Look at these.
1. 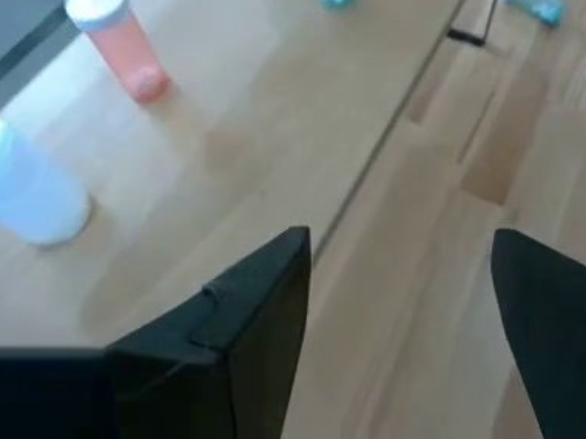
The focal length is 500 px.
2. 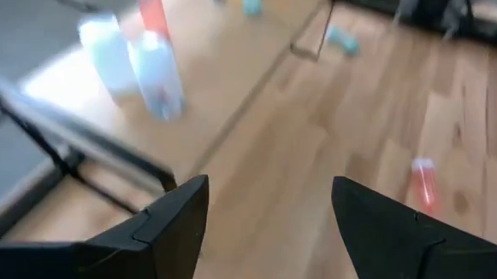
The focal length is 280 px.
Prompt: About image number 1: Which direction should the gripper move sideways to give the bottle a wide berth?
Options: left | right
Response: right

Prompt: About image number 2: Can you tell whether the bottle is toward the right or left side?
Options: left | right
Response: left

